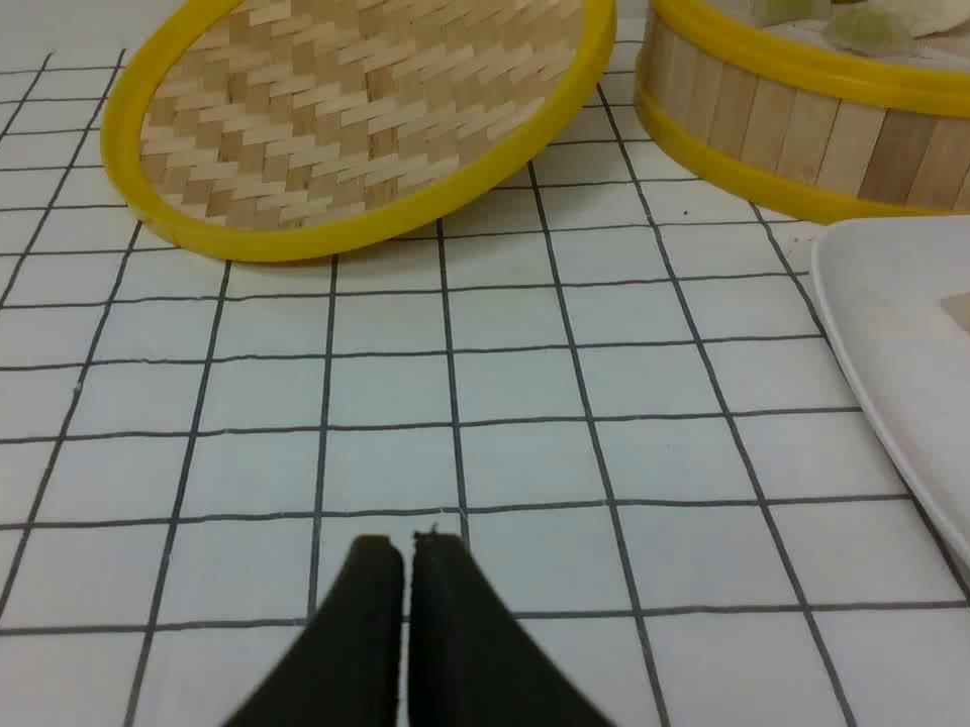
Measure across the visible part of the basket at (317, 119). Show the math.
Physical size ≈ 20.0 cm
Edges: (102, 130), (560, 130)
Size in pixels = 560 - 102 = 458 px
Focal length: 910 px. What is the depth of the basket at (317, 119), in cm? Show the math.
Distance from the camera = focal length · physical size / size in pixels = 910 · 20.0 / 458 = 39.7 cm
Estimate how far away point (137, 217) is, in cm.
42.7
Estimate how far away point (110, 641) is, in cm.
26.3
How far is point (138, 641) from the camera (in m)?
0.262
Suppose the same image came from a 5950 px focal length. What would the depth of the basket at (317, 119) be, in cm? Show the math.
Distance from the camera = focal length · physical size / size in pixels = 5950 · 20.0 / 458 = 259.8 cm
